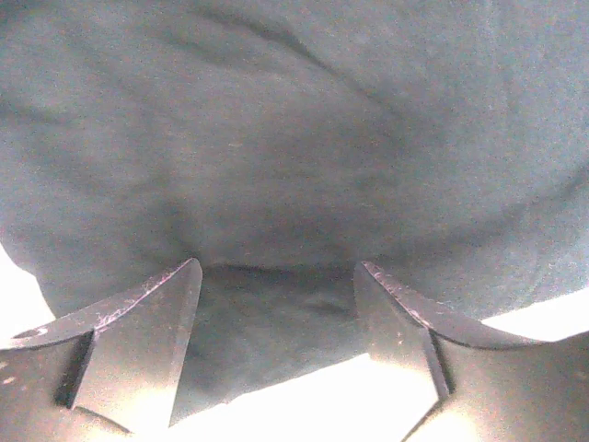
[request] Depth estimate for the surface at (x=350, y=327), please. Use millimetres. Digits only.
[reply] 189
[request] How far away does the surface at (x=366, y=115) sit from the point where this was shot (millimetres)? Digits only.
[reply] 153
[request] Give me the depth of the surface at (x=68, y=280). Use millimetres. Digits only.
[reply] 165
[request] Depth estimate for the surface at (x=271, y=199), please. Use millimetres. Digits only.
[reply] 164
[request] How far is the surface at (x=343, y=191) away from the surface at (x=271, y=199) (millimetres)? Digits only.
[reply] 34
